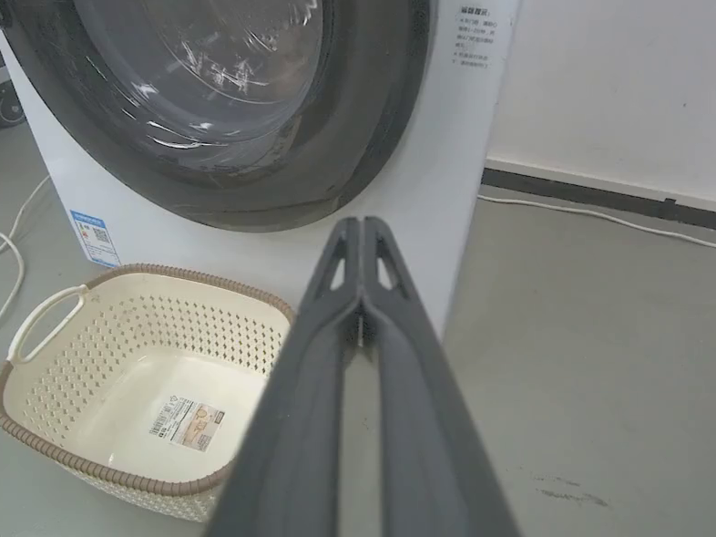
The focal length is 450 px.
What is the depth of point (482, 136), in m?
0.400
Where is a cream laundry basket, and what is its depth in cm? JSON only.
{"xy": [127, 398], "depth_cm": 59.2}
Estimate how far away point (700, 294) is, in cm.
77.1
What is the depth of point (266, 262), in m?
0.601
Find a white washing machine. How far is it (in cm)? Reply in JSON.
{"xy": [253, 25], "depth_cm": 45.4}
